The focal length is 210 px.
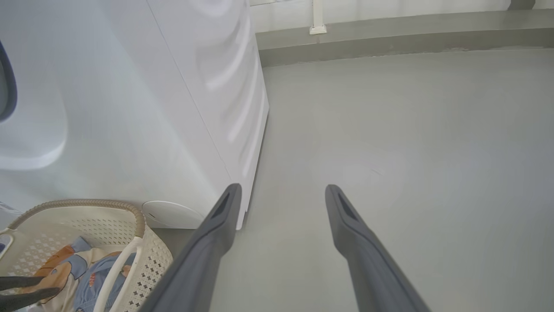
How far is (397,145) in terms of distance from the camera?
0.53m

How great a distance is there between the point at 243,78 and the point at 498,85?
2.582 feet

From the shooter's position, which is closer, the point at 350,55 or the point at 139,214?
the point at 139,214

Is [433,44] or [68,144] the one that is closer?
[68,144]

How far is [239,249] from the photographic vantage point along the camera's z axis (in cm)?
42.0

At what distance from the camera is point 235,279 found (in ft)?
1.26

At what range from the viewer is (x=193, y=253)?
0.227ft

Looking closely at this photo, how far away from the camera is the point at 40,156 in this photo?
0.31 m

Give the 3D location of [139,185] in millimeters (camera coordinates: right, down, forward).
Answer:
(-208, 19, 321)

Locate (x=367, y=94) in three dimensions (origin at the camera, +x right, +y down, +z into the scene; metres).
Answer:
(0.300, -0.260, 0.697)

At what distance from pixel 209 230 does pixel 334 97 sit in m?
0.73

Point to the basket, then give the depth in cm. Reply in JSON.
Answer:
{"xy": [130, 210], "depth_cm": 34.5}

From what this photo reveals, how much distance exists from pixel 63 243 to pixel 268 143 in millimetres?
513

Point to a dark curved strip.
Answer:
(11,85)

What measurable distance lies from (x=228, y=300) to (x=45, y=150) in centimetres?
36.7

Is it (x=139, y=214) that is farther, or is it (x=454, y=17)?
(x=454, y=17)

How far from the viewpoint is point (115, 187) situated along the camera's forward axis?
332mm

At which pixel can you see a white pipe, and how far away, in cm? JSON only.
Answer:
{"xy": [317, 17], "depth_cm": 89.0}

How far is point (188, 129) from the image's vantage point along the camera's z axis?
246 millimetres

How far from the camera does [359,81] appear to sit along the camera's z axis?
2.475 ft
